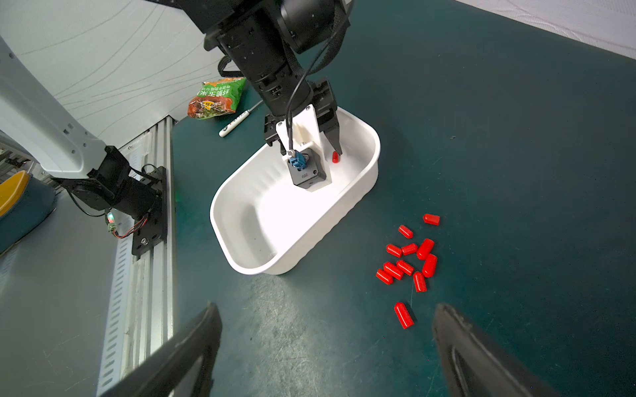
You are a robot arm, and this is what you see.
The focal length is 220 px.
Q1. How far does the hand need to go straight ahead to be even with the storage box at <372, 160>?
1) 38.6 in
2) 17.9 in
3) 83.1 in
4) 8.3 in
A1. 4

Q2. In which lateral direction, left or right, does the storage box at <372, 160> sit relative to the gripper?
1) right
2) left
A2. 1

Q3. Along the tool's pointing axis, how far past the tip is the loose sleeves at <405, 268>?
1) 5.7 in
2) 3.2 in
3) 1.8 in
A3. 1

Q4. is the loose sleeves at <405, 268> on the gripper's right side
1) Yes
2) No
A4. 1

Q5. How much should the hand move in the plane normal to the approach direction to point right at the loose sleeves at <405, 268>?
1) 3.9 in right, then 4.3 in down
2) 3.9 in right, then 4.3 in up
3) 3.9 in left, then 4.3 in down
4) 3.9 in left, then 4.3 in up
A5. 1

